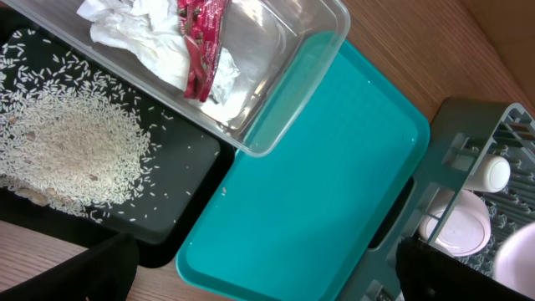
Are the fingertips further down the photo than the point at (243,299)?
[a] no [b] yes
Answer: [a] no
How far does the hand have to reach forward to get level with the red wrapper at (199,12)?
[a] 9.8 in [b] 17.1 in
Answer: [a] 9.8 in
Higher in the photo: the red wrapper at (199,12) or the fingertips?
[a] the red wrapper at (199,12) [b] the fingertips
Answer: [a] the red wrapper at (199,12)
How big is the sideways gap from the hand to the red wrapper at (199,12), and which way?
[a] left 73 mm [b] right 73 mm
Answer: [a] left 73 mm
